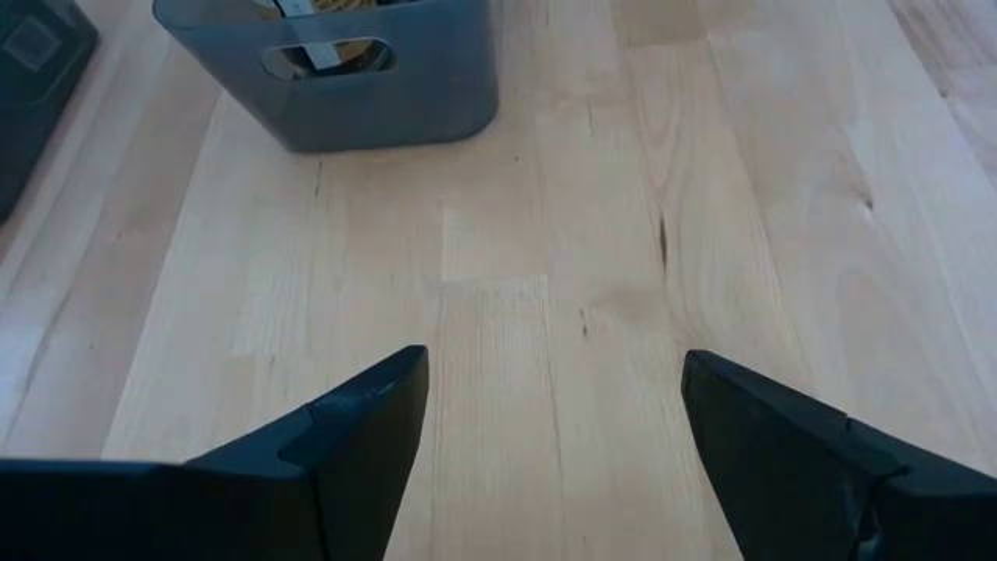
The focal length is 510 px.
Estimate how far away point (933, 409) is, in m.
0.173
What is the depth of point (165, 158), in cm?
27.5
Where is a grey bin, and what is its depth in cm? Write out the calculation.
Position in the image: (424, 102)
Endpoints: (214, 76), (494, 76)
Size in the image = 494 - 214 = 280 px
Actual size ≈ 11.9 cm
Depth = focal length × actual size / size in the image = 510 × 11.9 / 280 = 21.7 cm
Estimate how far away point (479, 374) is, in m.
0.199
